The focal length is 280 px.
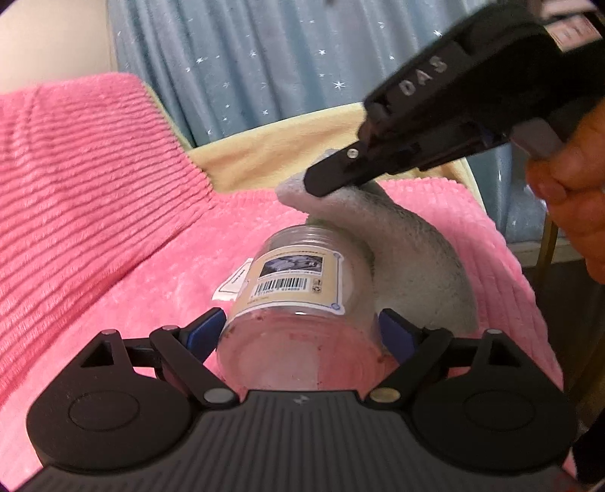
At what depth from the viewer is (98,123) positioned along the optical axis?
387mm

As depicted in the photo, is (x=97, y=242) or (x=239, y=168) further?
(x=239, y=168)

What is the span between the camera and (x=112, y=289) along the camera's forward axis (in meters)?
0.353

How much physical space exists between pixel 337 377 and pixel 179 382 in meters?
0.065

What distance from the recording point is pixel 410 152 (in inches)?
4.82

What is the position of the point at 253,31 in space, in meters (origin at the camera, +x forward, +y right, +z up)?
(0.564, -0.144, 0.594)

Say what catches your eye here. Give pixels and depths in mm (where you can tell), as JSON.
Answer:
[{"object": "clear plastic container", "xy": [299, 303]}, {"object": "pink ribbed blanket", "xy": [114, 265], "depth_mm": 368}, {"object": "grey cloth", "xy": [408, 257]}, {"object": "blue starred curtain", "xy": [265, 57], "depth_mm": 610}]

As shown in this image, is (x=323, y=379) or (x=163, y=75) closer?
(x=323, y=379)

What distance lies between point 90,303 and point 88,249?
0.273ft

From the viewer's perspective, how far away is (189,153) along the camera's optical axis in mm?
651

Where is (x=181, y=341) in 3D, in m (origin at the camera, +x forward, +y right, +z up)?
(0.095, -0.048, -0.035)

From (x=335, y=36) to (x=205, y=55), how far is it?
0.365 m

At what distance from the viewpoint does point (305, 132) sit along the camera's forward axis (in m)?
0.524

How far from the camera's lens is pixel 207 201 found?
0.626 metres

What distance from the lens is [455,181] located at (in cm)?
43.6

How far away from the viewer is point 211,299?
0.266 meters

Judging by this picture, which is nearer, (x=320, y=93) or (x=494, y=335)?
(x=494, y=335)

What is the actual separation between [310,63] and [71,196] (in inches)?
24.68
